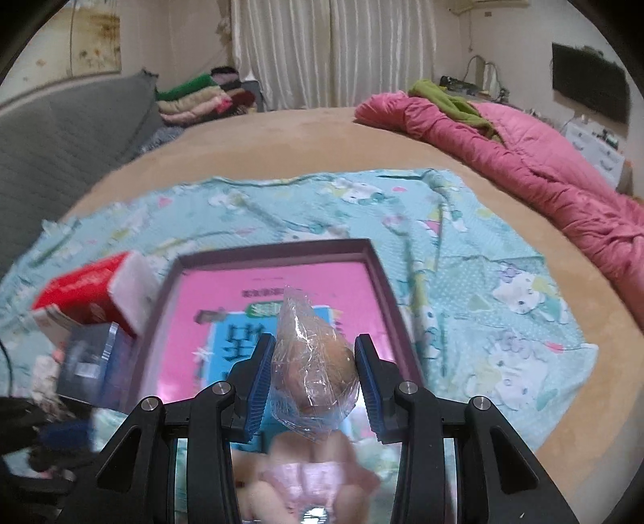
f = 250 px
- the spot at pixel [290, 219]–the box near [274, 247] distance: 11 cm
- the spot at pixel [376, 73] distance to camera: 198 cm
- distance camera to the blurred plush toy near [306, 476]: 9 cm
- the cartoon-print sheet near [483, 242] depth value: 28 cm
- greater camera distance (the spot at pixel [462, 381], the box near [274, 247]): The box near [274, 247]
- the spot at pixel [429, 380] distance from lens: 16 cm
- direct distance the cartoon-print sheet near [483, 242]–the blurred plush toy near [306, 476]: 33 cm
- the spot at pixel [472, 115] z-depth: 61 cm
